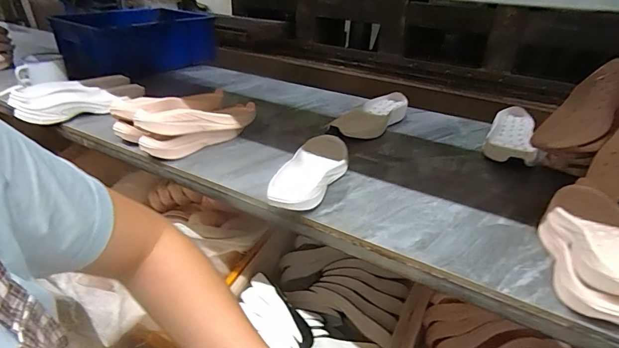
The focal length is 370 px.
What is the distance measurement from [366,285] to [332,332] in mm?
178

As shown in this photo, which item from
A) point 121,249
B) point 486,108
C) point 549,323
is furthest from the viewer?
point 486,108

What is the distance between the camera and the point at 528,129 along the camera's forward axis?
0.92m

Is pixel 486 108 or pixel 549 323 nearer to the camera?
pixel 549 323

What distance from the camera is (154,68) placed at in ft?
4.60

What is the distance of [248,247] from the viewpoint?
1.06m

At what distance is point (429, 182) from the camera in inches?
32.96

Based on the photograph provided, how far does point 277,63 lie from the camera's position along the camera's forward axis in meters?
2.19

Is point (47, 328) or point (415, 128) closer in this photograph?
point (47, 328)

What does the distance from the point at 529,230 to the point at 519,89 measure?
1522 millimetres

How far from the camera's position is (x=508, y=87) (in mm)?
1922

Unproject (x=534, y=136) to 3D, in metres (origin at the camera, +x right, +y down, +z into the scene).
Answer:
(0.442, -0.073, 0.733)

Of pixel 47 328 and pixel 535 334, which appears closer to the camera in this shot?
pixel 47 328

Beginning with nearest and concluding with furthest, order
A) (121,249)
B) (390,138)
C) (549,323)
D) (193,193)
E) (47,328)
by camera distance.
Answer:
(47,328)
(121,249)
(549,323)
(390,138)
(193,193)

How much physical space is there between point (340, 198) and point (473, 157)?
36.6cm

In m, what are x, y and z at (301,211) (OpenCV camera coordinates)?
(-0.013, 0.064, 0.632)

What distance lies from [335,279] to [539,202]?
1.950 ft

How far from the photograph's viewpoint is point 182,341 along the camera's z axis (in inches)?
14.00

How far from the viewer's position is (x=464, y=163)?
2.765 ft

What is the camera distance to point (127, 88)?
1132mm

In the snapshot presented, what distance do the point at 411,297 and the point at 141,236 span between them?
0.91 m

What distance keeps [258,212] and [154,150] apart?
268 mm

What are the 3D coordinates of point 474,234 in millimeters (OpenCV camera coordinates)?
(269, 98, 607)
